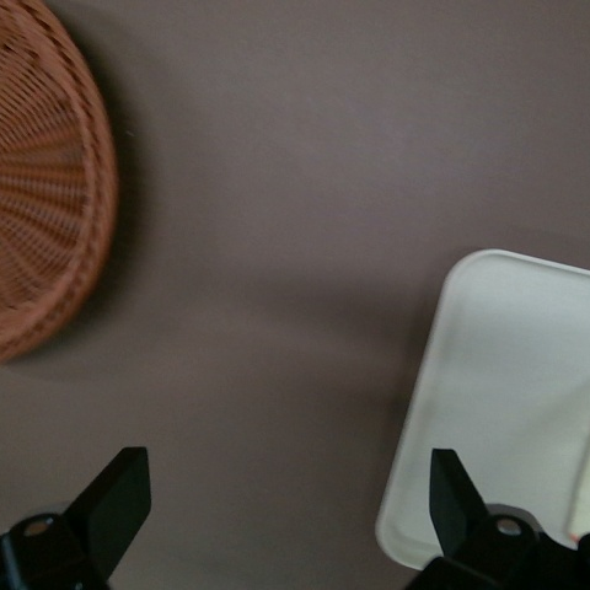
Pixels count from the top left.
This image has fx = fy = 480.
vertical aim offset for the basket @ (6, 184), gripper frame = Up: 107mm
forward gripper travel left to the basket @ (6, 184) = 223mm
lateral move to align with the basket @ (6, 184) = Left: 235mm
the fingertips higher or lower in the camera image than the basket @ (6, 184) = Lower
